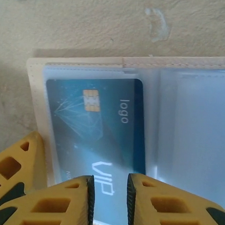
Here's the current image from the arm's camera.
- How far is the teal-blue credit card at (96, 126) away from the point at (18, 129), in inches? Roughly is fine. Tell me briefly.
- 3 inches
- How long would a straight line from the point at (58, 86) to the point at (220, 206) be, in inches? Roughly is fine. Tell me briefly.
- 3 inches
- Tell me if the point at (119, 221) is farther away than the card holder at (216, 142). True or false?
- True.
